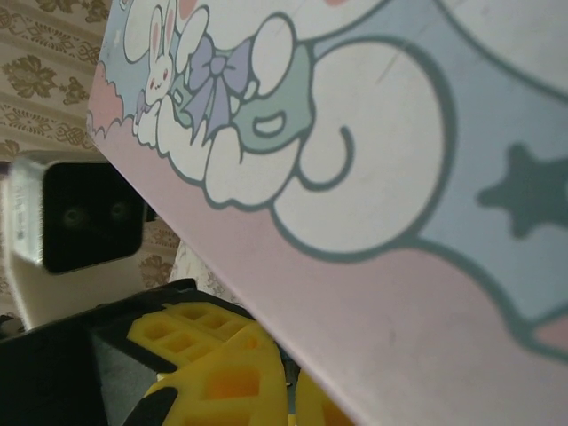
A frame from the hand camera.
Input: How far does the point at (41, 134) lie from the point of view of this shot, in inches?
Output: 22.7 inches
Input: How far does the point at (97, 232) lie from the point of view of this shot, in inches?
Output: 5.3 inches
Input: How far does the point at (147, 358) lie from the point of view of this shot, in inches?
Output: 4.1 inches
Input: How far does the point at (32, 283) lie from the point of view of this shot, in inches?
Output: 5.2 inches
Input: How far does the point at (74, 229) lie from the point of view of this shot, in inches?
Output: 5.0 inches
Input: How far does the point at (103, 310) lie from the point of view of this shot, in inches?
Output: 5.3 inches
